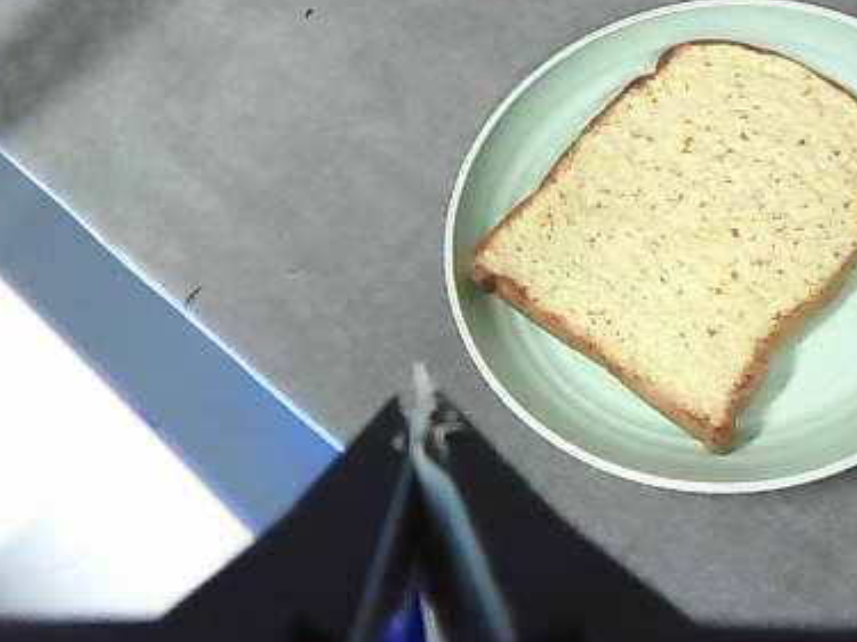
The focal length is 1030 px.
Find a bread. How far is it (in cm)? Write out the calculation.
Position in the image: (705, 215)
Edge pixels: (592, 360), (801, 66)
Span in pixels = sqrt((801 - 592)^2 + (360 - 66)^2) = 361 px
Actual span ≈ 14.1 cm
Distance from the camera = focal length * actual span / span in pixels = 1030 * 14.1 / 361 = 40.2 cm
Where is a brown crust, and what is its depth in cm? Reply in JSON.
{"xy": [714, 437], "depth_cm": 34.7}
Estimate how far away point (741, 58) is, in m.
0.407
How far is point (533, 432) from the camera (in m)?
0.388
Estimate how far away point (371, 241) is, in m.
0.447
